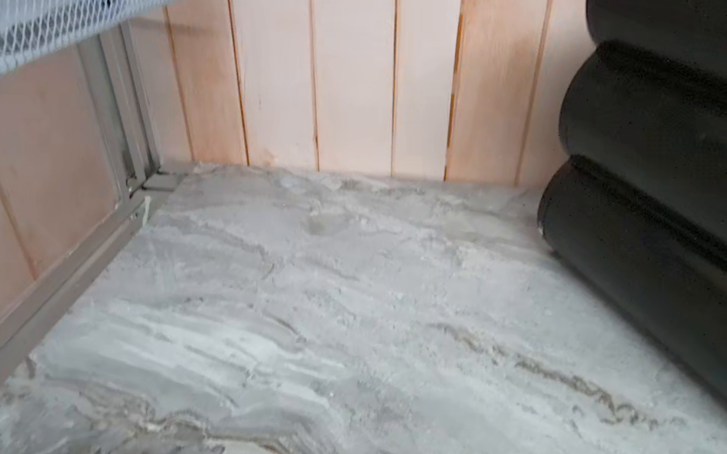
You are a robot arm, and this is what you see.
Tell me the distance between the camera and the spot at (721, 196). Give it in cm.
Its depth is about 22.1 cm.
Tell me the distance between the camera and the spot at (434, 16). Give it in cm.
Its depth is about 42.4 cm.
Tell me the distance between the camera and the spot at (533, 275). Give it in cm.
Its depth is about 33.2 cm.
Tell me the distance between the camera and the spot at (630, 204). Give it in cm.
Its depth is about 28.1 cm.
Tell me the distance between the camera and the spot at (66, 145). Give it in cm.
Its depth is about 39.1 cm.
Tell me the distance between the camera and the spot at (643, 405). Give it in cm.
Its depth is about 24.1 cm.
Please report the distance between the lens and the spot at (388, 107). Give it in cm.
I'd say 46.1 cm.
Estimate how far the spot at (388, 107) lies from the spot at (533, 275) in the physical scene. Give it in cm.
19.9 cm
